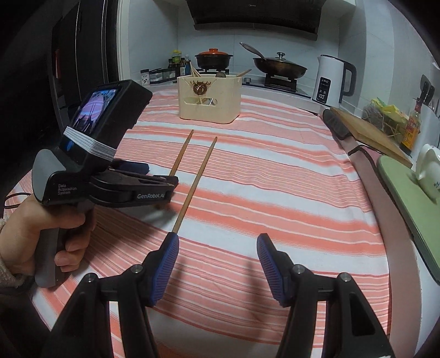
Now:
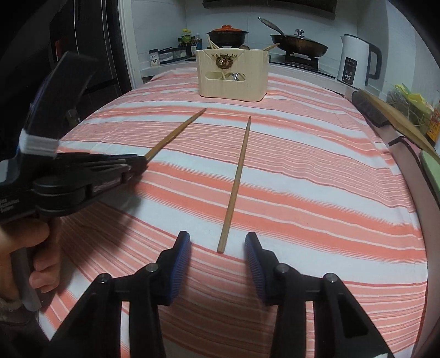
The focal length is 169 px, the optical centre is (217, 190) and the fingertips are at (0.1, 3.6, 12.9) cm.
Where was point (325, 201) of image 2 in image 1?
[267, 202]
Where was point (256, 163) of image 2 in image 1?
[212, 174]
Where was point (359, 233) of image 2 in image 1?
[299, 227]
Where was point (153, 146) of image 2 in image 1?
[135, 160]
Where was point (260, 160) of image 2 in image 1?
[217, 171]
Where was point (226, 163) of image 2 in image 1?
[188, 173]
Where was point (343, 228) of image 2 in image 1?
[280, 222]
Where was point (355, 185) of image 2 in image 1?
[301, 189]
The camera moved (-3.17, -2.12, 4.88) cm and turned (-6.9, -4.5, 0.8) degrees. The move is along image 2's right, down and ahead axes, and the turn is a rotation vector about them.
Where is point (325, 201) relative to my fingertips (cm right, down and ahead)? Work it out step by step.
Same point in image 1: (267, 202)
Lens distortion: too large to triangulate
Depth by eye ≈ 14.2 cm
Right of the camera ≈ 10.7 cm
Down from the camera ≈ 1.2 cm
Offset = (right, down, depth) − fingertips = (10.7, 1.2, 14.2) − (0.1, 3.6, 12.9) = (10.6, -2.4, 1.3) cm
Is that point where the fingertips would close? no
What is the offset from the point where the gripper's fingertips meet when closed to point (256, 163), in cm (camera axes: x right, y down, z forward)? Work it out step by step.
Same point in image 1: (212, 174)
Lens distortion: small
With the camera's turn undone = (212, 174) rotated by (6.9, 4.5, -0.8) degrees = (225, 153)
Shift in x = 225 − 256 = -31 px
Pixels from centre = 225 − 217 = 8 px
Depth = (focal length × move right − pixels from centre × move ahead) / shift = (169 × (-3.17) − 8 × 4.88) / (-31) = (-535.73 − 39.04) / (-31) = -574.77 / (-31) = 18.5 cm
Right of the camera = (x − centre x) × depth / focal length = (256 − 217) × 18.5 / 169 = 4.3 cm
Down from the camera = (y − centre y) × depth / focal length = (163 − 190) × 18.5 / 169 = -3.0 cm
Offset = (right, down, depth) − fingertips = (4.3, -3.0, 18.5) − (0.1, 3.6, 12.9) = (4.2, -6.6, 5.6) cm
Is that point where the fingertips would close? no
